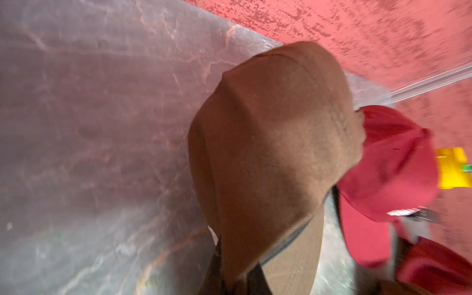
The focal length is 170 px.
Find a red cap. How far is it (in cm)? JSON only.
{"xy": [389, 185], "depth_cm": 23.2}
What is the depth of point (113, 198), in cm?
13.1
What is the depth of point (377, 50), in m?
0.365
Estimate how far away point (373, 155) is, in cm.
24.5
